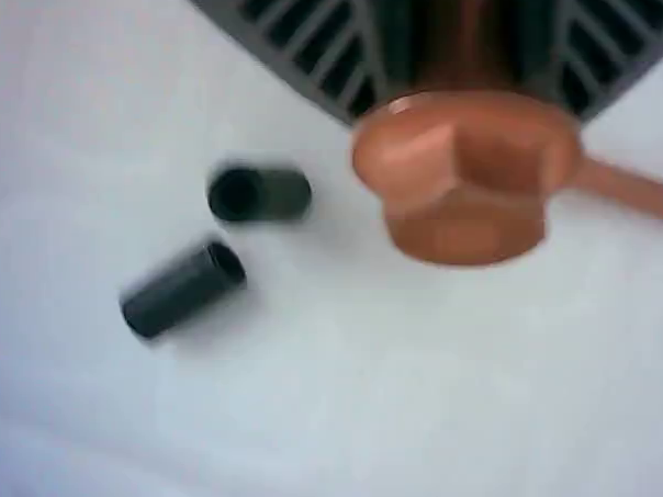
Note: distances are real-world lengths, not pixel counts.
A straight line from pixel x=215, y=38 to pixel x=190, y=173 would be 7.8 cm long.
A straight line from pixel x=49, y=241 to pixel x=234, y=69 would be 13.9 cm long.
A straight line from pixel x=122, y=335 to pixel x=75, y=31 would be 16.7 cm long.
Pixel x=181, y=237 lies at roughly 28.1 cm from the camera.
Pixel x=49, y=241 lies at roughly 26.7 cm from the camera.
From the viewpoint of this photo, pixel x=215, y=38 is 28.3 cm away.
